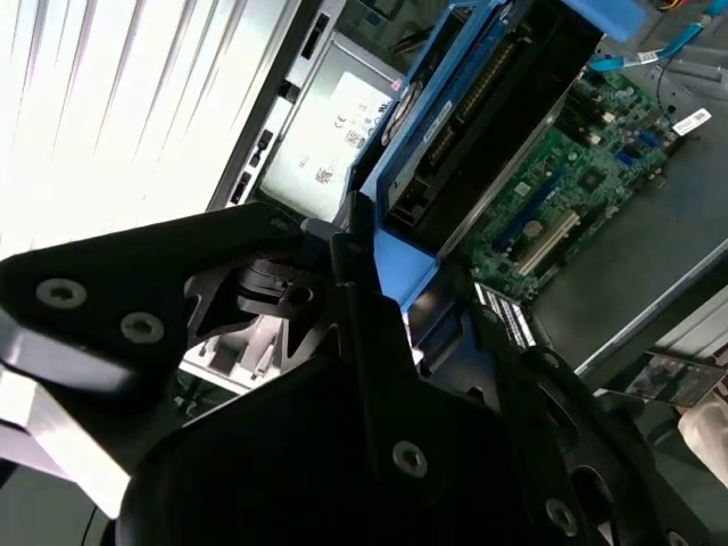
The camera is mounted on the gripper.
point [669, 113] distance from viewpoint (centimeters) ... 42.1
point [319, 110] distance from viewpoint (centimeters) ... 29.5
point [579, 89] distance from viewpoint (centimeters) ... 40.9
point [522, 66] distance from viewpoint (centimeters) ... 12.2
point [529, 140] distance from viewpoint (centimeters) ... 13.0
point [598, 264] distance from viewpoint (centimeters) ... 46.0
